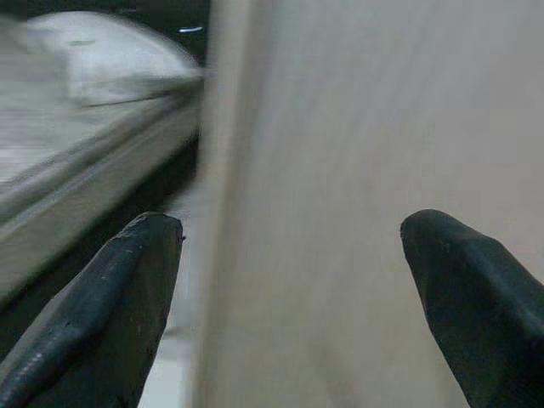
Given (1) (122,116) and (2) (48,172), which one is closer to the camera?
(2) (48,172)

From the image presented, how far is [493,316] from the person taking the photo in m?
0.063

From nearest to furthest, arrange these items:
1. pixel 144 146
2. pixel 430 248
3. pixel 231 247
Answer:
pixel 430 248
pixel 231 247
pixel 144 146

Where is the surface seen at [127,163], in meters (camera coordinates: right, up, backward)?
(-0.387, 0.094, -0.928)

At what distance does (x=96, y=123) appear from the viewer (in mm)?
864

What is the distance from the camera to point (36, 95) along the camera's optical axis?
3.032ft

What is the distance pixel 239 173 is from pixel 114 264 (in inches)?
4.12

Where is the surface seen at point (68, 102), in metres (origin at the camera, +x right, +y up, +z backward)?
(-0.540, 0.255, -0.922)

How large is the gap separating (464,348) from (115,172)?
0.937 meters

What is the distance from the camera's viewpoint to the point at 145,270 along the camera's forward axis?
2.89 inches

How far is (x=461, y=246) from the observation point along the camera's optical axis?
7.3cm

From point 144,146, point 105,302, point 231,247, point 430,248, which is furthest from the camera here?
point 144,146

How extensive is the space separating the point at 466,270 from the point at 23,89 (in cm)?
116.1

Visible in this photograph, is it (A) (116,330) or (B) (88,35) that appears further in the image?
(B) (88,35)

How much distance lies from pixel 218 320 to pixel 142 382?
17.6 cm

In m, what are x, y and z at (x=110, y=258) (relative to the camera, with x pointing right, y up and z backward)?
(-0.032, -0.012, -0.069)

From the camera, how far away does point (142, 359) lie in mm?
74

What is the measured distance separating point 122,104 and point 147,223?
3.290 ft

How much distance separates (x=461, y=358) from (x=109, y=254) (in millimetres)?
77

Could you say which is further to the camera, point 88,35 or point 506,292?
point 88,35

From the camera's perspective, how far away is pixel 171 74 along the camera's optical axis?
1043mm

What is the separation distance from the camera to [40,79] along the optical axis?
1.002 meters

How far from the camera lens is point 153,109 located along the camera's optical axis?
1.009 m
